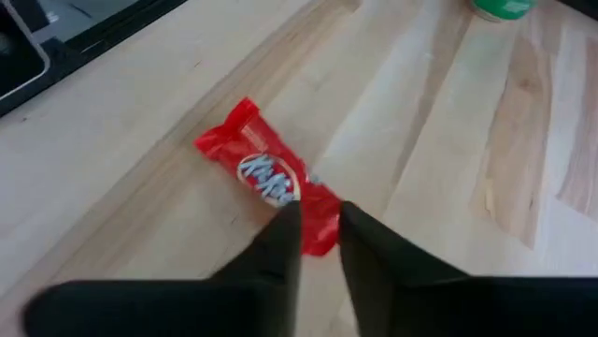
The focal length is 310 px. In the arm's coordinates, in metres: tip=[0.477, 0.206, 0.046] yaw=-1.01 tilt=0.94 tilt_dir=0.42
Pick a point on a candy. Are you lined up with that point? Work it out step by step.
Candy: at (269, 183)
Where the gripper would land if lowered vertically: (314, 237)
Offset right in the image ~ -0.020 m
Offset up in the image ~ 0.024 m
Image right, in the arm's axes = (cos(yaw), sin(yaw)) = (cos(-1.01), sin(-1.01)) = (0.532, -0.847)
Image up, in the arm's axes = (-sin(yaw), cos(yaw)) = (0.847, 0.532)
Move = offset right * image right + offset up * image up = -0.020 * (0.532, -0.847) + 0.024 * (0.847, 0.532) = (0.010, 0.030) m
Goal = tip + move = (0.477, 0.206) + (0.010, 0.030) = (0.487, 0.236) m
Distance to move = sqrt(0.010**2 + 0.030**2) = 0.032 m
Lined up (within 0.02 m)? 0.032 >= 0.02, so no
